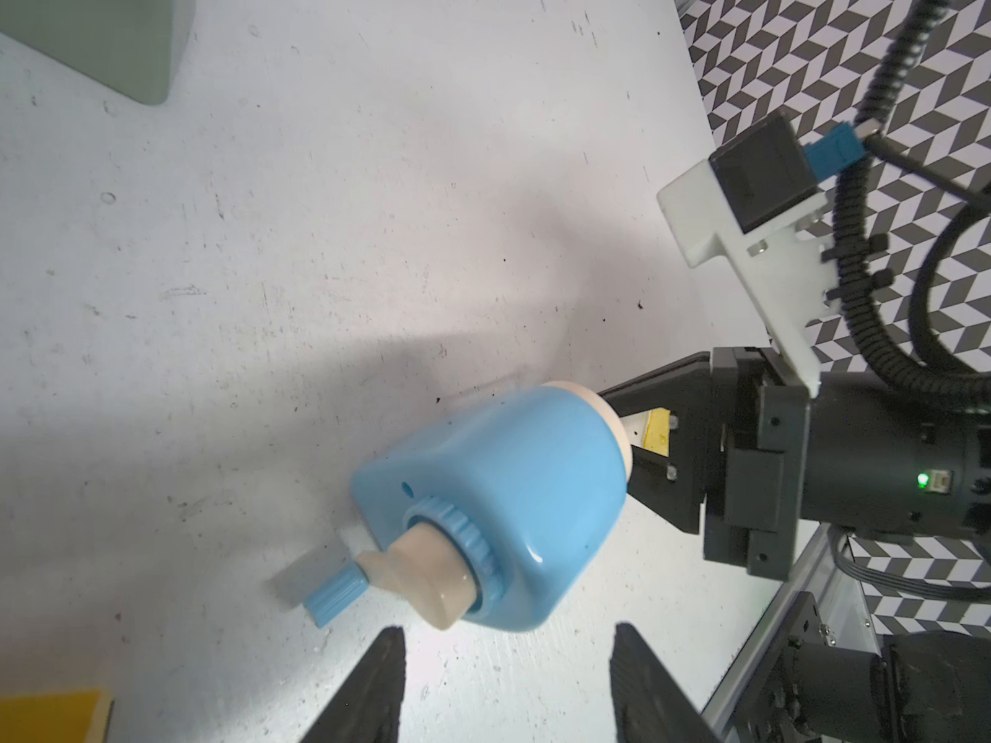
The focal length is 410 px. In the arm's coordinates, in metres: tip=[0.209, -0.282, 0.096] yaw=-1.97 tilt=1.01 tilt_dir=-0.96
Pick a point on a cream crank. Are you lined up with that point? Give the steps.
Cream crank: at (424, 582)
Going straight down, the gripper lands at: (460, 629)
Gap right in the picture ≈ -0.012 m
Gap up in the picture ≈ 0.011 m
Picture right, in the arm's axes = (cos(yaw), sin(yaw)) = (cos(-1.97), sin(-1.97)) = (-0.389, -0.921)
Picture up, in the arm's axes = (-sin(yaw), cos(yaw)) = (0.921, -0.389)
Move = gap right × picture right + gap up × picture up = -0.012 × (-0.389, -0.921) + 0.011 × (0.921, -0.389) = (0.015, 0.007) m
Target = tip + move = (0.209, -0.282) + (0.015, 0.007) = (0.224, -0.275) m
Distance to move = √(0.015² + 0.007²) = 0.017 m
Lined up (within 0.02 m)? 0.017 < 0.02, so yes
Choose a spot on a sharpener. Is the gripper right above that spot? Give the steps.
Sharpener: at (500, 489)
Going straight down, the gripper lands at: (460, 629)
Gap right in the picture ≈ 0.001 m
Gap up in the picture ≈ 0.031 m
Picture right, in the arm's axes = (cos(yaw), sin(yaw)) = (cos(-1.97), sin(-1.97)) = (-0.389, -0.921)
Picture up, in the arm's axes = (-sin(yaw), cos(yaw)) = (0.921, -0.389)
Move = gap right × picture right + gap up × picture up = 0.001 × (-0.389, -0.921) + 0.031 × (0.921, -0.389) = (0.028, -0.013) m
Target = tip + move = (0.209, -0.282) + (0.028, -0.013) = (0.237, -0.295) m
Distance to move = √(0.028² + (-0.013)²) = 0.031 m
Lined up (within 0.02 m)? 0.031 ≥ 0.02, so no
